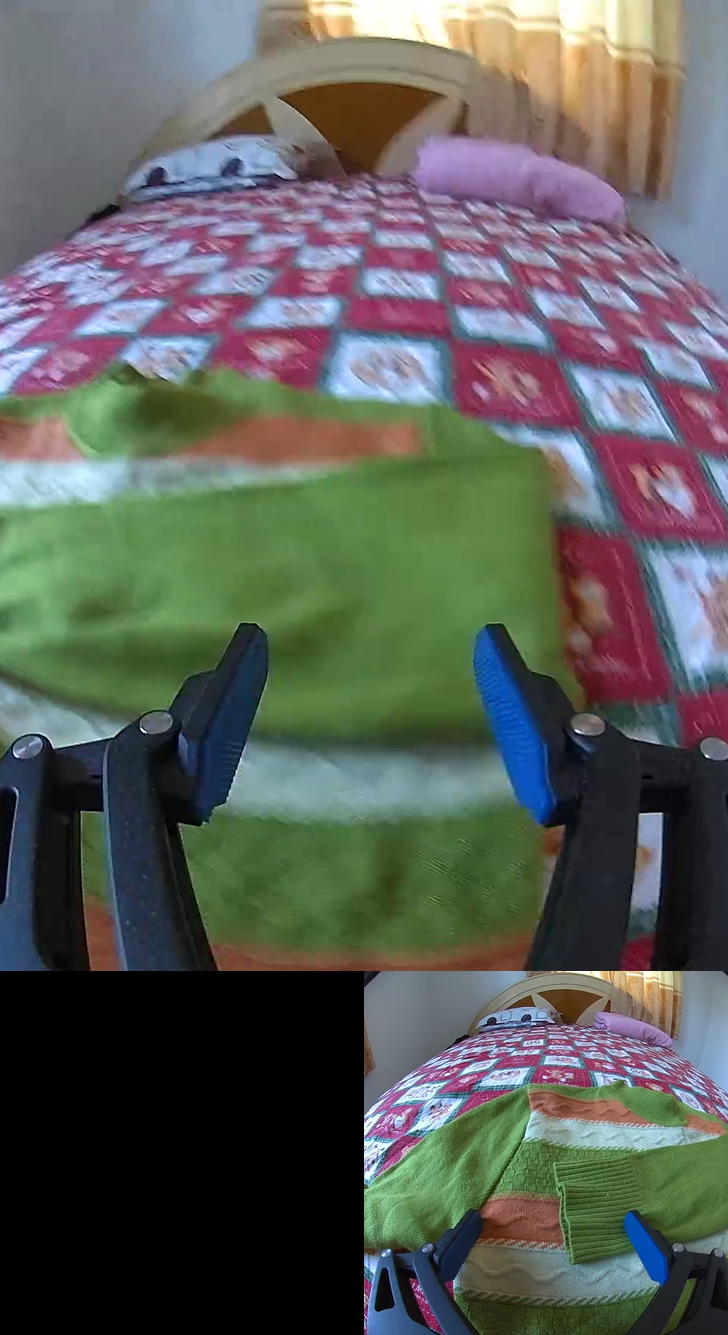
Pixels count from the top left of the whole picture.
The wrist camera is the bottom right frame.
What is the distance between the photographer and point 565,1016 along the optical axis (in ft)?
3.85

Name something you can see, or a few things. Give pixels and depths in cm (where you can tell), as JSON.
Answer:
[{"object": "pink pillow", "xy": [635, 1028], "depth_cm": 80.1}, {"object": "patterned pillow", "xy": [516, 1018], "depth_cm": 96.2}, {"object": "curved headboard", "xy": [556, 987]}, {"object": "striped knitted sweater", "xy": [584, 1136], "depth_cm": 16.1}, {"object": "quilt", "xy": [556, 1055], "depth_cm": 38.0}, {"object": "ribbed cuff", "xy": [592, 1209], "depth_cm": 11.0}]

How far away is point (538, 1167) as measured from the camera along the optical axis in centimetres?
13.4

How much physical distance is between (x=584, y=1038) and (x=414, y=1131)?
72.7 cm

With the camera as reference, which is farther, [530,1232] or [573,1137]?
[573,1137]

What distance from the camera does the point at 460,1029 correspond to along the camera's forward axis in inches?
48.78

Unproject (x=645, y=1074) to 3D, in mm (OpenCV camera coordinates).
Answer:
(239, -196, 334)

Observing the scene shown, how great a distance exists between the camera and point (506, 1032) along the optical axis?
811 mm

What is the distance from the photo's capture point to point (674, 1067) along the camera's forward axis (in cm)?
46.0

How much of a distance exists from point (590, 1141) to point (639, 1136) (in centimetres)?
5.7

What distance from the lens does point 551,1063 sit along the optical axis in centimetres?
32.5

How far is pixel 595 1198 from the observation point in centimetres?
11.4

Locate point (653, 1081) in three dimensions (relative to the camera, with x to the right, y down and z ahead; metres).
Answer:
(0.236, -0.162, 0.302)

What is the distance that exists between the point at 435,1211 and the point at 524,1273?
76 millimetres

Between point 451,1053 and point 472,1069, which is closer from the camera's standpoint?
point 472,1069

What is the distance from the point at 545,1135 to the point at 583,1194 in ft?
0.22

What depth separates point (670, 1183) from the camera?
12.0cm

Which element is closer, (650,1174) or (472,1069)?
(650,1174)
